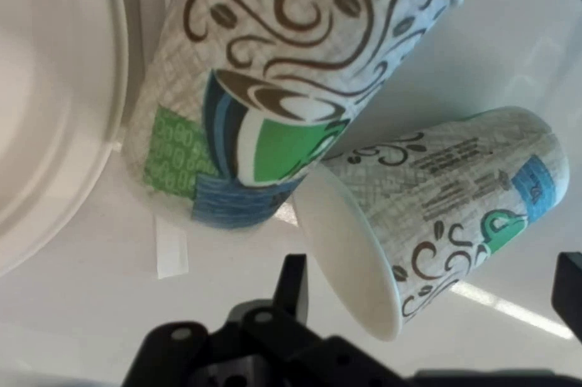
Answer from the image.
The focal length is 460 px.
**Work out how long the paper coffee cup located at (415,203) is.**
I make the paper coffee cup located at (415,203) about 12.4 cm.

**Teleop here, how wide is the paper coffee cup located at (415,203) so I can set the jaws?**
I'd put it at 6.6 cm.

